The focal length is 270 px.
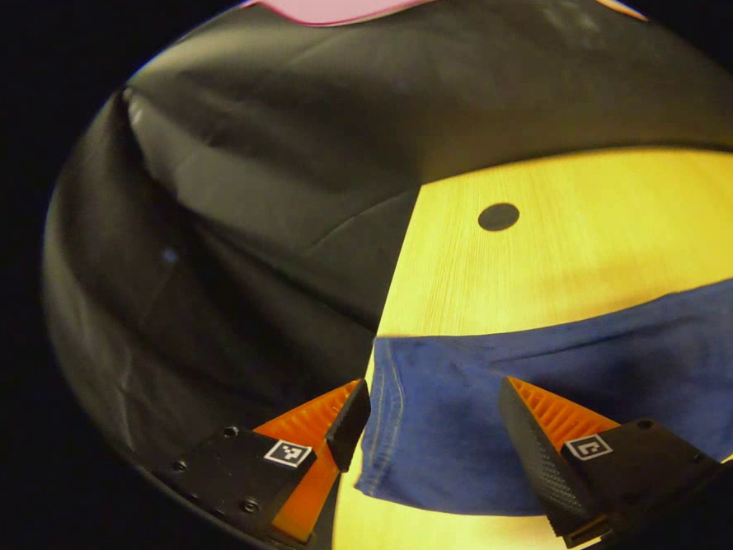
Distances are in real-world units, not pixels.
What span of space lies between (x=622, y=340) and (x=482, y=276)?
0.454ft

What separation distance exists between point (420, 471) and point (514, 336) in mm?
136

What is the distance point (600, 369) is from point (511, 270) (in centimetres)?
12.5

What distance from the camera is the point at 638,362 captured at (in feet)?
0.302

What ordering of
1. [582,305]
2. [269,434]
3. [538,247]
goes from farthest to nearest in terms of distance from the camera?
[538,247] > [582,305] > [269,434]

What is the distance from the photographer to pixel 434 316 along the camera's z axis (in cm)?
22.4

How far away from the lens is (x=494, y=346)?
173 millimetres

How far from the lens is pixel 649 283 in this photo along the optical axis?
0.114 meters

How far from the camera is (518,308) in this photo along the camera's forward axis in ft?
0.594

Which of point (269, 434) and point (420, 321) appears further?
point (420, 321)

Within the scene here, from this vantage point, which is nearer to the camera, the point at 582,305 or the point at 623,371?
the point at 623,371

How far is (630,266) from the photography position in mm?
133

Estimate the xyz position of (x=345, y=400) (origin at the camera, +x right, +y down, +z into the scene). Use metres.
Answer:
(-0.014, 0.071, 0.120)

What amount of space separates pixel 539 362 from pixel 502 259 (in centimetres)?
11.6

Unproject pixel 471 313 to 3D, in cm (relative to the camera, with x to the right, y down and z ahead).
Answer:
(8.6, 3.7, 20.4)

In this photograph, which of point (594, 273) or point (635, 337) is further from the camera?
point (594, 273)

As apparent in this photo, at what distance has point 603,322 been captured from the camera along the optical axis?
0.127 metres

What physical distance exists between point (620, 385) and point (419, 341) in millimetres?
166

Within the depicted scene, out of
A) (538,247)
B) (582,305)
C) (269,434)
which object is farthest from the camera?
(538,247)

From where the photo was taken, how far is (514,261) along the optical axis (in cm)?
21.0

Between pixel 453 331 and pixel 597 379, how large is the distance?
122mm

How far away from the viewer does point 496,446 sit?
0.122m

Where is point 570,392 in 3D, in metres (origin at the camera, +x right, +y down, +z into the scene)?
(0.125, 0.088, 0.116)
